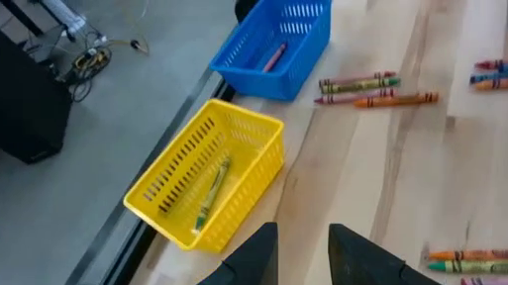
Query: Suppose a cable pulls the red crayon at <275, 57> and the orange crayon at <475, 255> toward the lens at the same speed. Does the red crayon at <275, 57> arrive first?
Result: No
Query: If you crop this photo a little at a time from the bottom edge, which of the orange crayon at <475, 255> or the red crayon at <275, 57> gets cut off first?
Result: The orange crayon
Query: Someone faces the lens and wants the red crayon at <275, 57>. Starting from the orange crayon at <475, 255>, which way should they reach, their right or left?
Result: Right
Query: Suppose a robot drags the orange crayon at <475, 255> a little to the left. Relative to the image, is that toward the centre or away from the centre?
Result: Toward the centre
